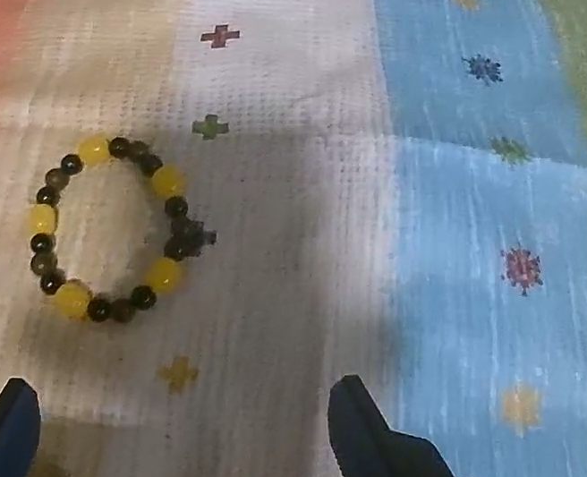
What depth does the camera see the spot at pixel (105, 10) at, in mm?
274mm from the camera.
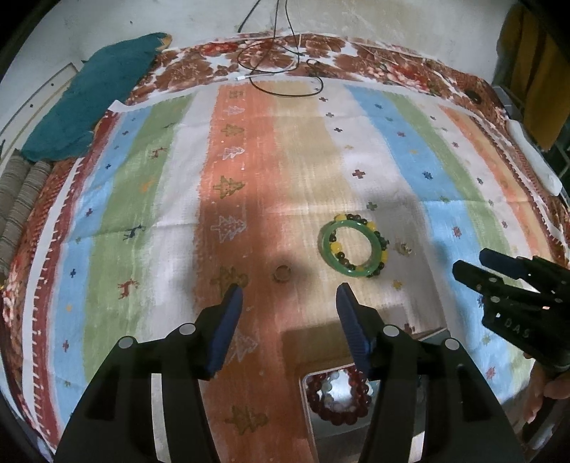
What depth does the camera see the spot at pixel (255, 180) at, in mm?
295mm from the camera.
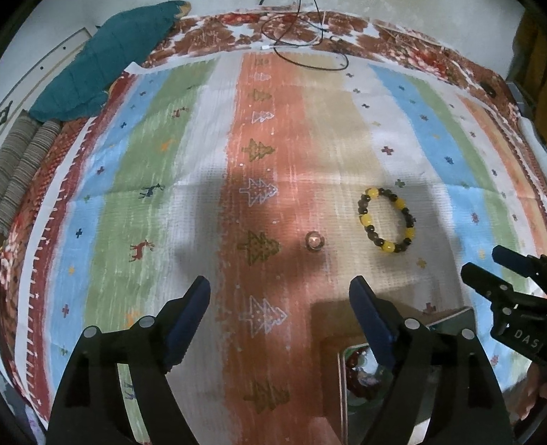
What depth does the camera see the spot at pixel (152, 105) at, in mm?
335mm from the camera.
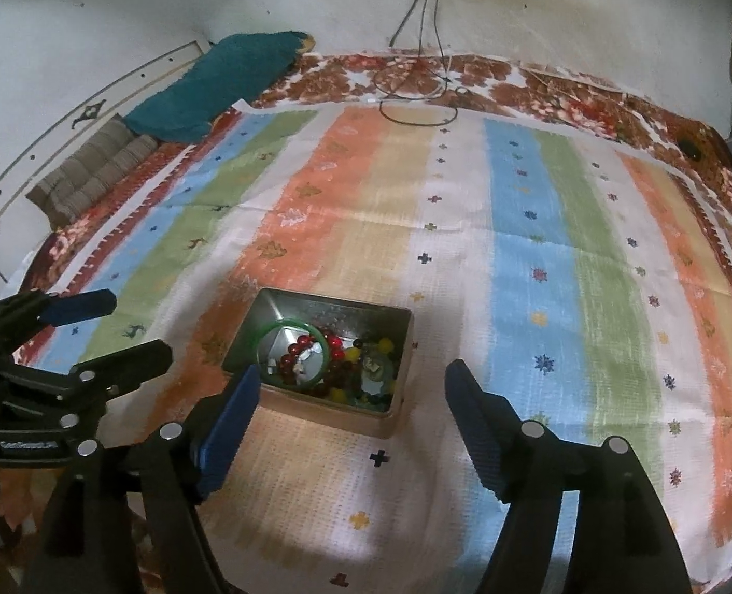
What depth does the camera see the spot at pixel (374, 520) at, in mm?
204mm from the camera.
